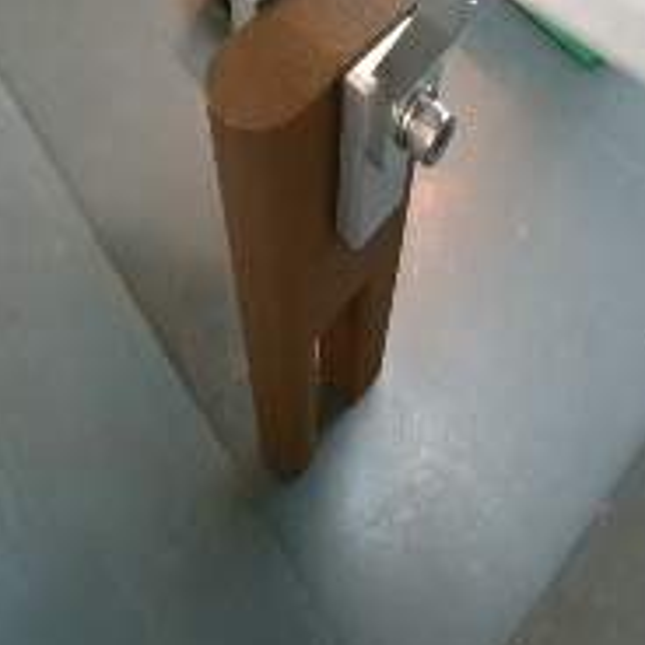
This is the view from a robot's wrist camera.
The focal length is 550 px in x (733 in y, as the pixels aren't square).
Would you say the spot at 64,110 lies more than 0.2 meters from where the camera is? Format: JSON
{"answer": true}

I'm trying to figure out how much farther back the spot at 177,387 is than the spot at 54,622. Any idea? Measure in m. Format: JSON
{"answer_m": 0.089}

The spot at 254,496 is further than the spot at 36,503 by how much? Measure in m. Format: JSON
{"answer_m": 0.070}

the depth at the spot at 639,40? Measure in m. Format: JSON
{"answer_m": 0.065}

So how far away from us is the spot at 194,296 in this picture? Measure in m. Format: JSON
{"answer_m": 0.266}

